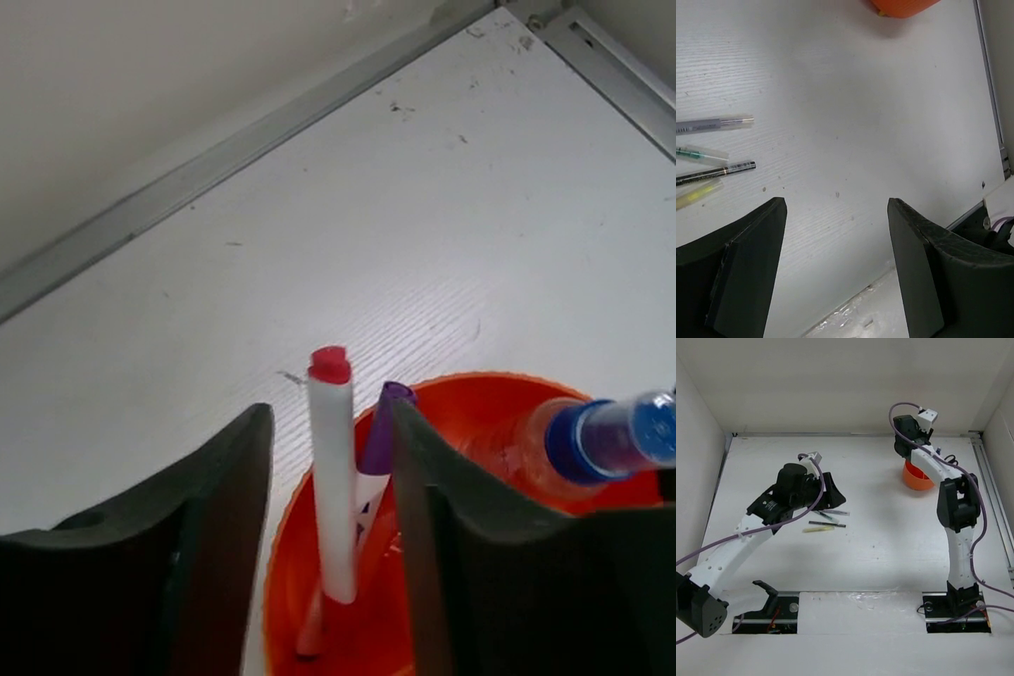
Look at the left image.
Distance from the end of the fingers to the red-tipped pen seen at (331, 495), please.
0.02 meters.
